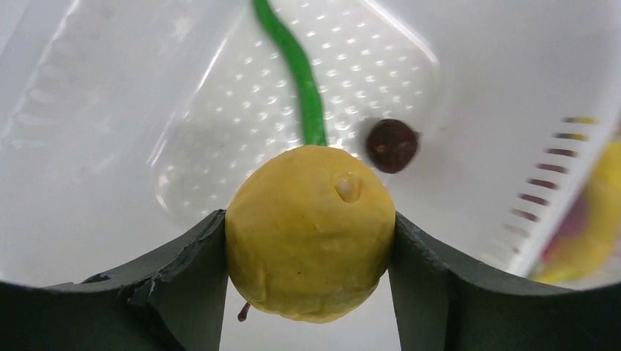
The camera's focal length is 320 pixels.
Of the small dark red ball @ <392, 145> and the round yellow fruit @ <307, 234>, the one sitting further away is the small dark red ball.
Comparing the green chili @ <302, 80> with the spot at pixel <315, 213>, the nearer to the camera is the spot at pixel <315, 213>.
The spot at pixel <200, 61> has a depth from the camera of 28.3 centimetres.
The depth at the spot at pixel <235, 266> is 11.9 centimetres.
The distance between the lens and the spot at pixel <512, 210> is 23.0 centimetres.
